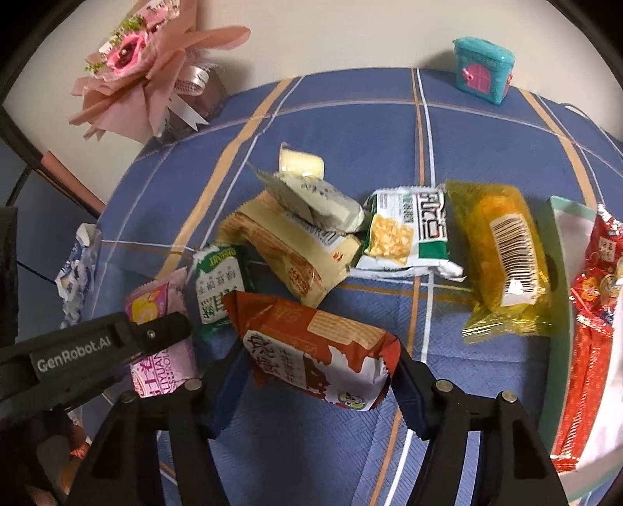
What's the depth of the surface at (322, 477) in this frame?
The depth is 112 millimeters.
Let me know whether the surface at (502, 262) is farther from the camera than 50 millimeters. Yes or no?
Yes
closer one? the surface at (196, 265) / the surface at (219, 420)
The surface at (219, 420) sits closer.
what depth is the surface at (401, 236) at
It's about 136 millimeters away.
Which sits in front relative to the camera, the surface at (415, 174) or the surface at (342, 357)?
The surface at (342, 357) is nearer.
